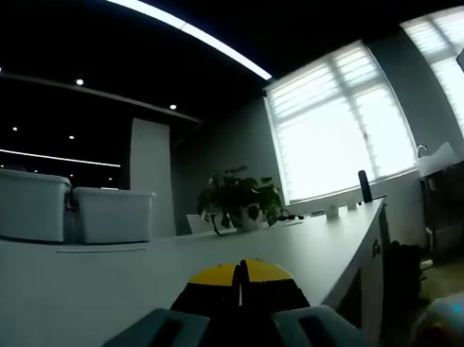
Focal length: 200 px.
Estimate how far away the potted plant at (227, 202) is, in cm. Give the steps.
Physical size ~ 38.5 cm
Edge pixels: (198, 209), (278, 191)
Size in pixels = sqrt((278 - 198)**2 + (209 - 191)**2) = 82 px
Depth = focal length * physical size / size in pixels = 200 * 38.5 / 82 = 93.9 cm
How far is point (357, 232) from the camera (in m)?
0.30
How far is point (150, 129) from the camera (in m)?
2.96
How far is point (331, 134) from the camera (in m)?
2.12
